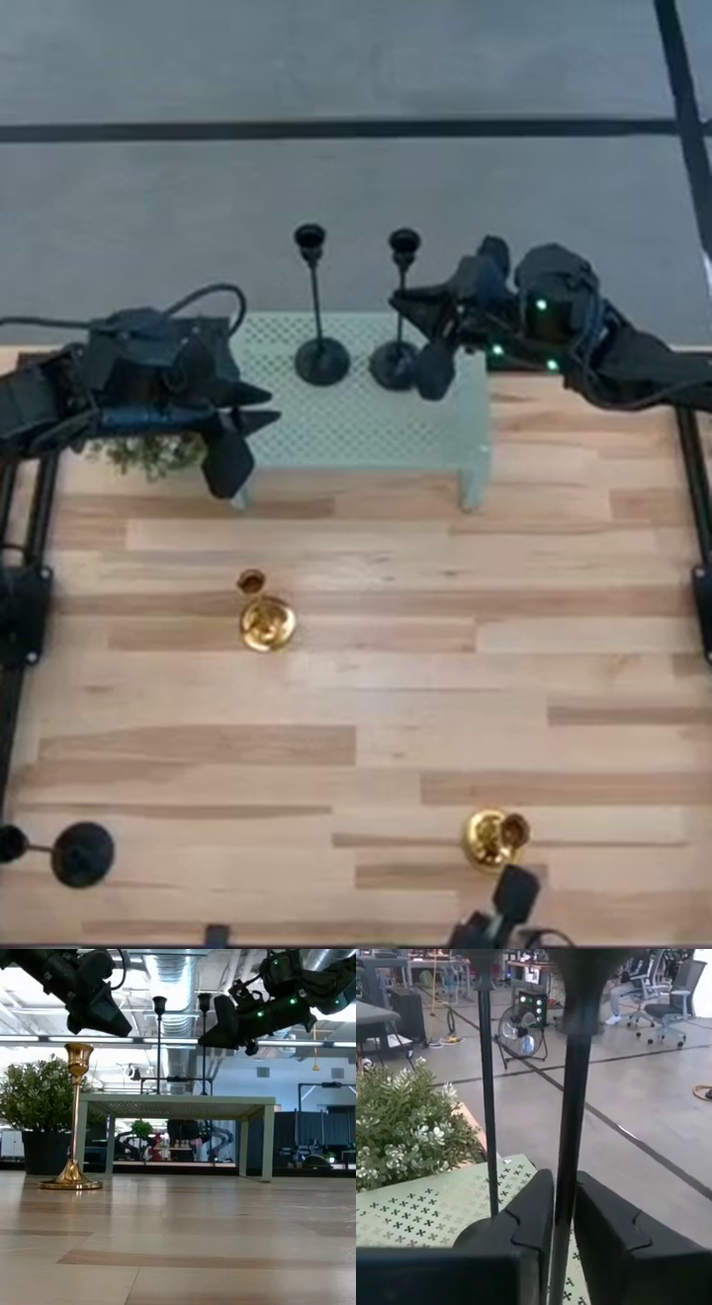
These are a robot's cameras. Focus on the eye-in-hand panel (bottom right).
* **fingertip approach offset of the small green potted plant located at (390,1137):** 0.205 metres.
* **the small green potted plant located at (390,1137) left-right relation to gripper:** Left.
